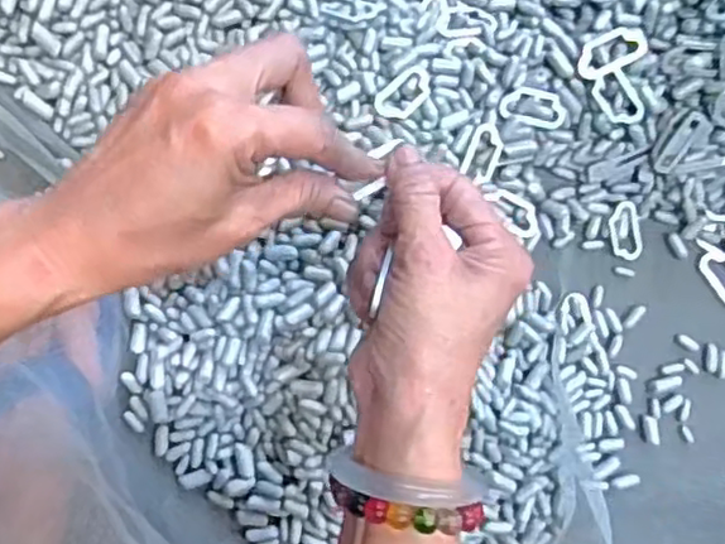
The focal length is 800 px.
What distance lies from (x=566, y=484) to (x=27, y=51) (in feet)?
1.354

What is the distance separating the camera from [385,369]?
31.3cm

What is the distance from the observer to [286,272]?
460 mm

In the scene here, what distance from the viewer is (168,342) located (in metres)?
0.457

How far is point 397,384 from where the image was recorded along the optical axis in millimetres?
311

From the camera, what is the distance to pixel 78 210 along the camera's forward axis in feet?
0.915

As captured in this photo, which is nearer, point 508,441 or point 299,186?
point 299,186

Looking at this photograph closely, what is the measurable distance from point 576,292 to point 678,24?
167mm

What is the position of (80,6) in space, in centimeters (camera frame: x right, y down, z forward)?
(-16.3, -15.3, 45.7)

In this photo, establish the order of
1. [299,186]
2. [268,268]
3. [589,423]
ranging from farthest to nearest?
[589,423]
[268,268]
[299,186]

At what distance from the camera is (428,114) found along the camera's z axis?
46.6 cm

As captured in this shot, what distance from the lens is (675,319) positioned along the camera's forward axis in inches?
20.39

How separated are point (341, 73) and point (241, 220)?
202 mm

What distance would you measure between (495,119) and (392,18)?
0.085 metres

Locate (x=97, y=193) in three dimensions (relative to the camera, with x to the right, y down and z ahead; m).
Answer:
(-0.093, -0.027, 0.279)

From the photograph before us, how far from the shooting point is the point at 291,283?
457 millimetres

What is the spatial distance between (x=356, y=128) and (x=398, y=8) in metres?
0.078

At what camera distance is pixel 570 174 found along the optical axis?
1.642 ft

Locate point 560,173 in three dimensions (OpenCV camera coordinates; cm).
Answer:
(12.2, -6.1, 50.0)

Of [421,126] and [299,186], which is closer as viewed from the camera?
[299,186]

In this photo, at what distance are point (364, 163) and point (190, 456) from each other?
24.4cm

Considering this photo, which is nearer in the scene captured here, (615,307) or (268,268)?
(268,268)

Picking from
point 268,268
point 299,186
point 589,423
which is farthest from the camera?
point 589,423
